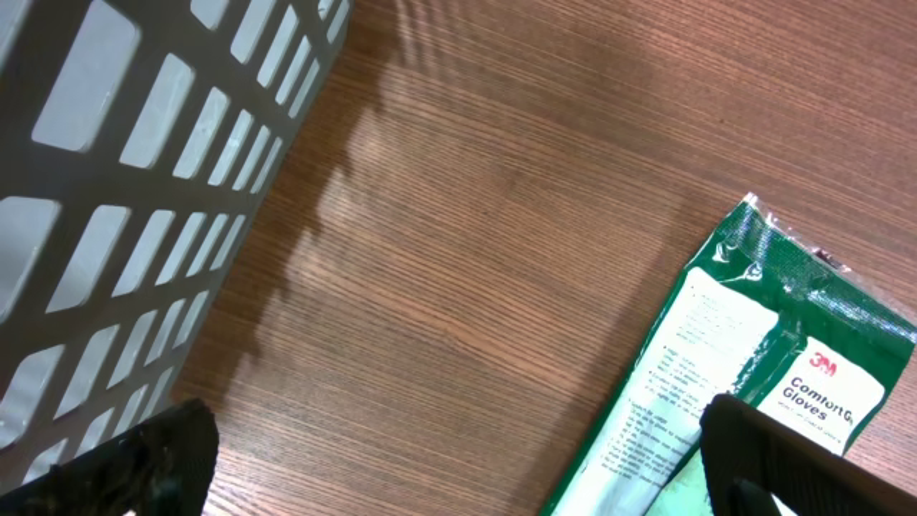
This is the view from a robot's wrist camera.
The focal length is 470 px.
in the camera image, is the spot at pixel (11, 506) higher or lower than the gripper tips lower
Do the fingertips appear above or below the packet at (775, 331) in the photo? below
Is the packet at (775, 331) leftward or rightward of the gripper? right
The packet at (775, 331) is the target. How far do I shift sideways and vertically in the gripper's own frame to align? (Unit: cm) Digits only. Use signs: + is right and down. (16.8, 7.0)
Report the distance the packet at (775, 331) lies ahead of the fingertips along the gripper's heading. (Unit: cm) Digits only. 13.3
